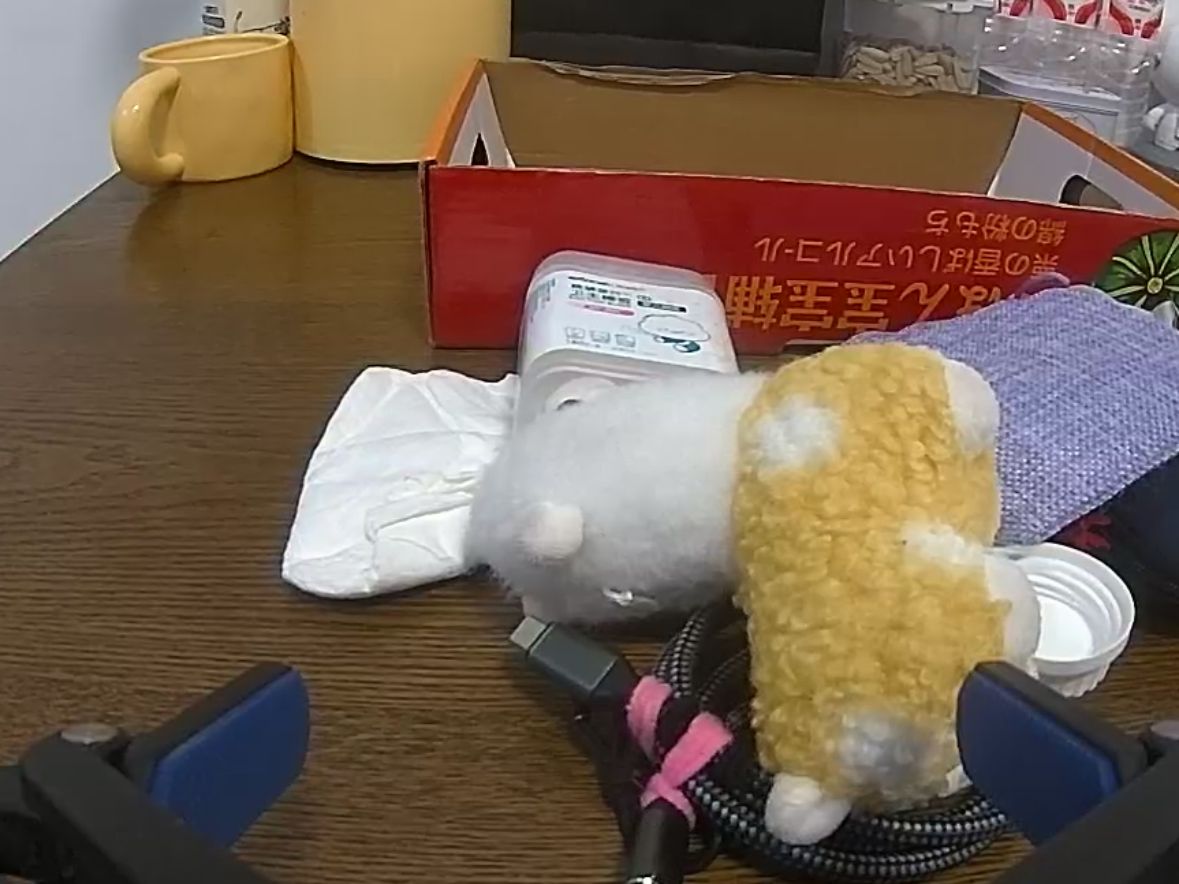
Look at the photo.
Query: To guard the purple woven pouch against a sideways collision with the yellow-and-white plush toy, on which side of the purple woven pouch should a bumper go, left or right?
Result: left
Query: If this photo were rotated 180 degrees, which side of the yellow-and-white plush toy would the purple woven pouch be on: left or right?
Result: left
Query: The red cardboard box @ (834, 206) would end up on which side, right or left, if the picture were turned through 360°?
Result: right
Query: If fog creeps into the image from the top edge, which of the yellow-and-white plush toy or the purple woven pouch is swallowed first?
Result: the purple woven pouch
